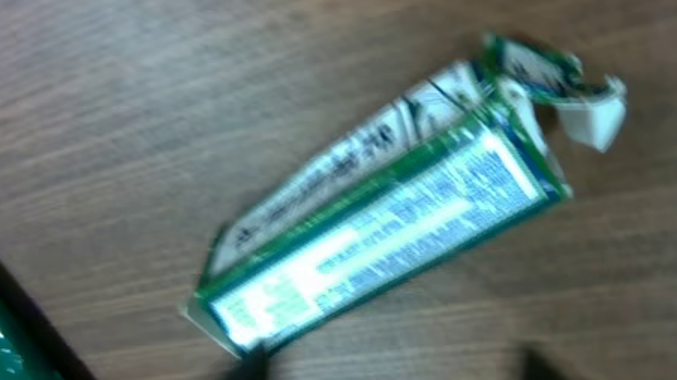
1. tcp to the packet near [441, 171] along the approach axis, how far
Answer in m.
~0.019 m
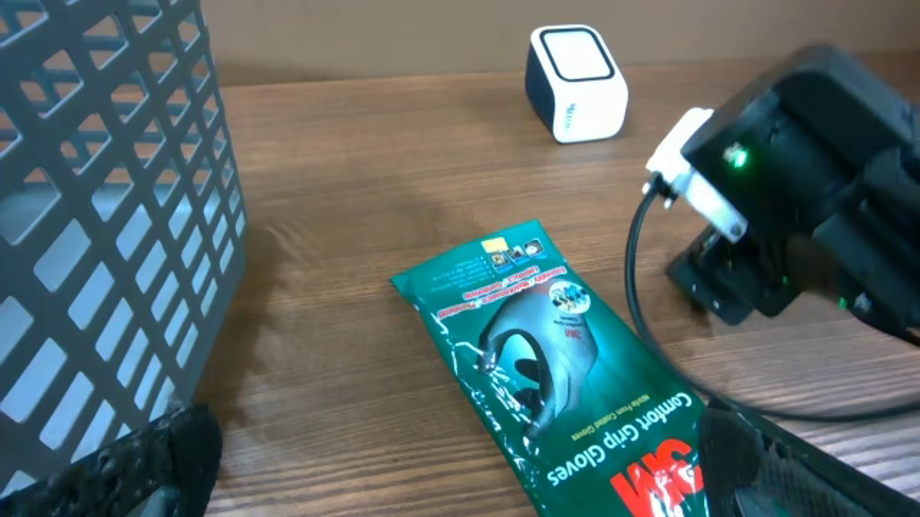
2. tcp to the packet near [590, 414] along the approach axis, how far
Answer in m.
~0.145 m
